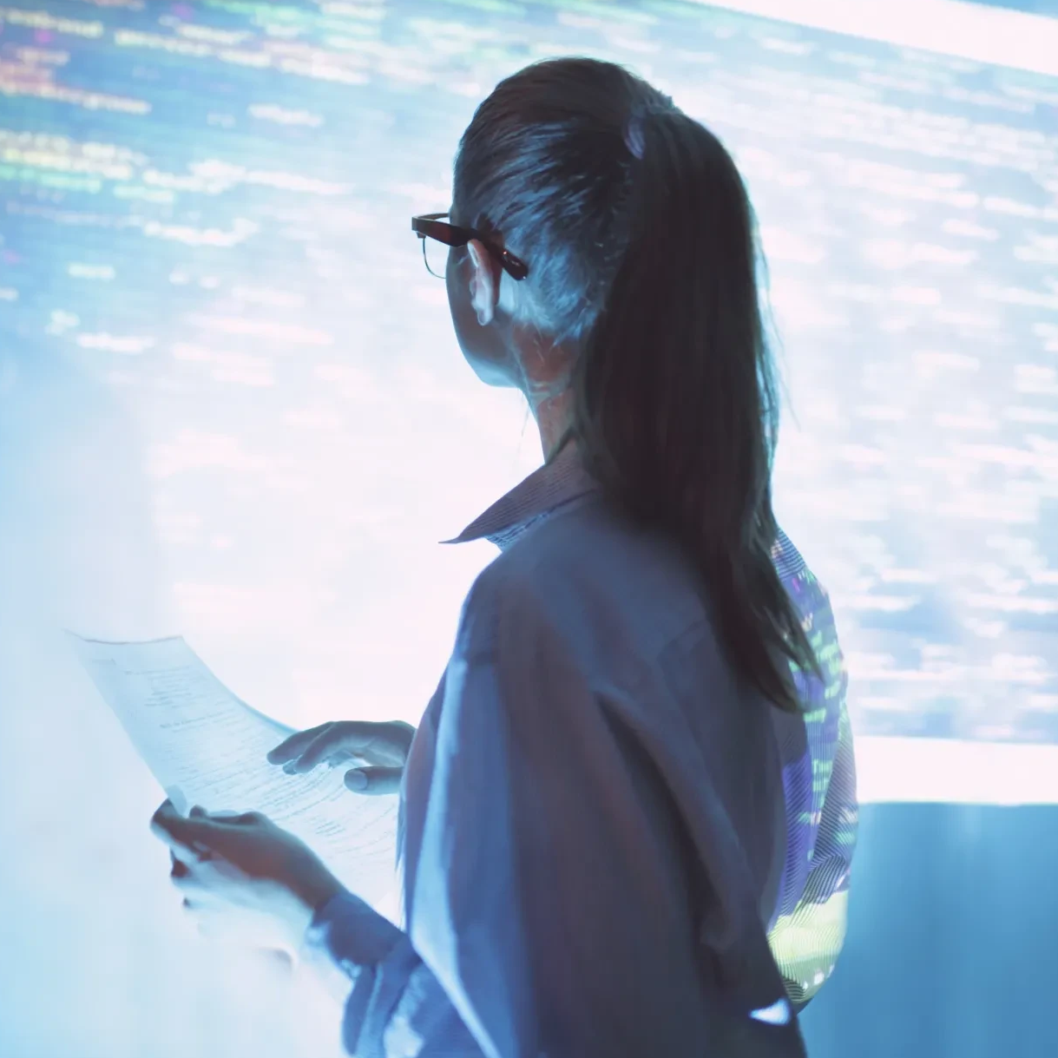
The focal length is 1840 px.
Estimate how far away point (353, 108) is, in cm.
157.2
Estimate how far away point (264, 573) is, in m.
1.547
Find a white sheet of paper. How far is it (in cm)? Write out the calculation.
Position in the image: (234, 758)
Opposite edges: (75, 637), (393, 875)
Apparent size = √((393 − 75)² + (875 − 637)²) = 397 px
Real size ≈ 28.7 cm
Depth = focal length × real size ÷ apparent size = 1840 × 28.7 ÷ 397 = 133.0 cm
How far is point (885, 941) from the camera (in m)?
1.691
